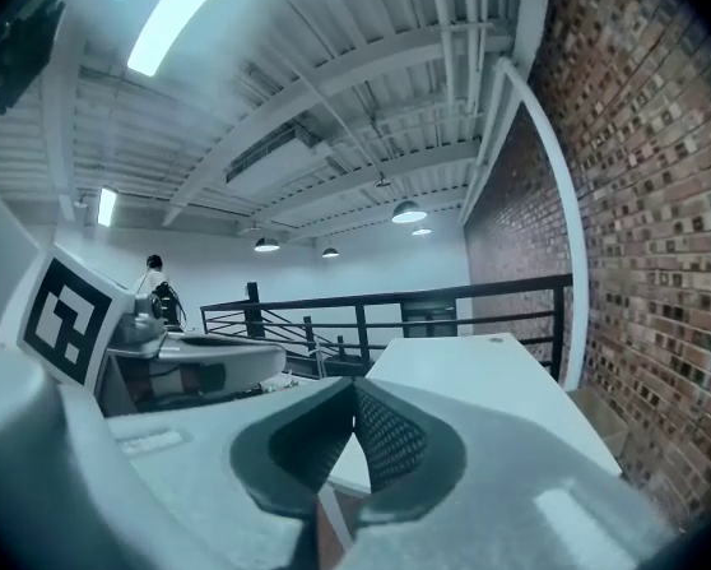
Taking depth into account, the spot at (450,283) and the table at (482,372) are 5.93 metres apart.
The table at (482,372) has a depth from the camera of 0.54 metres.
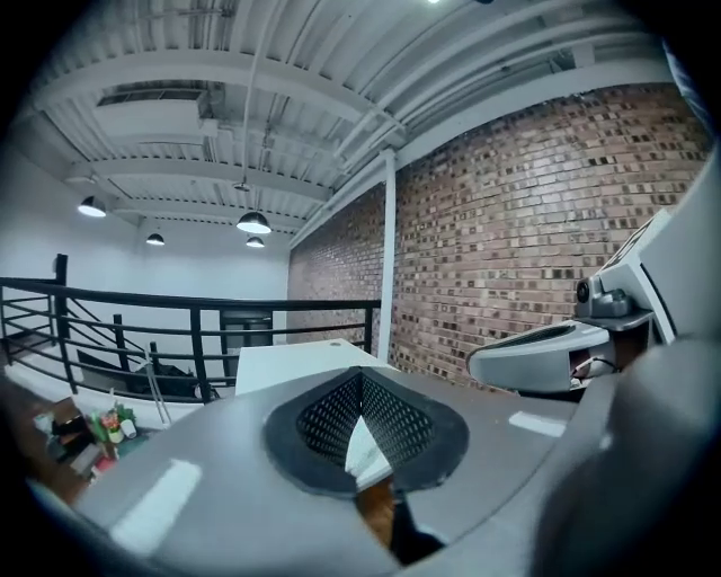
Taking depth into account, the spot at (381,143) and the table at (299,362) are 2.25 metres apart.
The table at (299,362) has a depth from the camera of 0.70 metres.
